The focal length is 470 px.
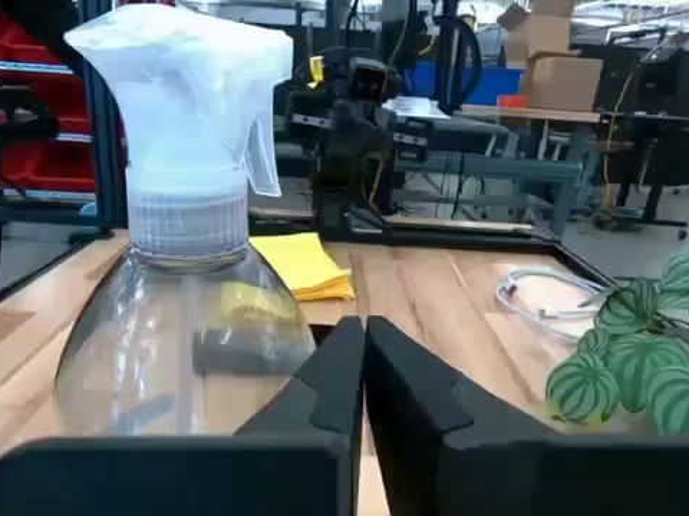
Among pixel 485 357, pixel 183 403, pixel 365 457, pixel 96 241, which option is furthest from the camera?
pixel 96 241

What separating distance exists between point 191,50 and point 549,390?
374mm

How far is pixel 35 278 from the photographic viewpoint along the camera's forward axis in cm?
52.7

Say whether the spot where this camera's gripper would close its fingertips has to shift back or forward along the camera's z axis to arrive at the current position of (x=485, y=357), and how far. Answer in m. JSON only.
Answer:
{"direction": "forward", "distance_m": 0.337}

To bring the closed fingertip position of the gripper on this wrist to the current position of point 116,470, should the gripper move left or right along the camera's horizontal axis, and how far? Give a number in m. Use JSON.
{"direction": "left", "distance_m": 0.022}

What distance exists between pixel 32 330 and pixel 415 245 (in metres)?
0.54

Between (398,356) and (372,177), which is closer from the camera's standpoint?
(398,356)

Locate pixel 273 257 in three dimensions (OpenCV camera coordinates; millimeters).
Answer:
(-98, -1, 640)

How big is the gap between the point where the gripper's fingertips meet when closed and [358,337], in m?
0.02

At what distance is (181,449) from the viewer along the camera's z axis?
34 mm

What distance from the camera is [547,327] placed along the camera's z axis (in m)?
0.52

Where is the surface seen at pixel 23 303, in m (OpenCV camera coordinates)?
(-0.334, 0.047, 0.467)

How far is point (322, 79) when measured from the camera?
613 mm

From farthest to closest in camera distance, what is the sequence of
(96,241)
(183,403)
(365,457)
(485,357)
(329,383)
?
1. (96,241)
2. (485,357)
3. (365,457)
4. (183,403)
5. (329,383)

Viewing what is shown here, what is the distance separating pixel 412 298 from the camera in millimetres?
566

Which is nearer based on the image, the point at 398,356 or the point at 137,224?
the point at 398,356

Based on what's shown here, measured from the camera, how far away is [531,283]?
651mm

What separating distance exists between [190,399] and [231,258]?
36 mm

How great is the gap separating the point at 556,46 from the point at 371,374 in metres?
3.94

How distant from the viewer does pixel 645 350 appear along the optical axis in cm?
34.6

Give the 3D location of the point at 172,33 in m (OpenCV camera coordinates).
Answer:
(-0.036, -0.047, 0.096)

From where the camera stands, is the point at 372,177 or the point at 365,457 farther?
the point at 372,177

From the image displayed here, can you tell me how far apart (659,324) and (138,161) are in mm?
421

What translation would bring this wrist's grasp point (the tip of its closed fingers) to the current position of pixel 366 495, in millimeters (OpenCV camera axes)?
(8, 127, 176)

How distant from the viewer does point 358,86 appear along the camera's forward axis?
0.60m

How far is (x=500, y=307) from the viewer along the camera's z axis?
1.856 feet
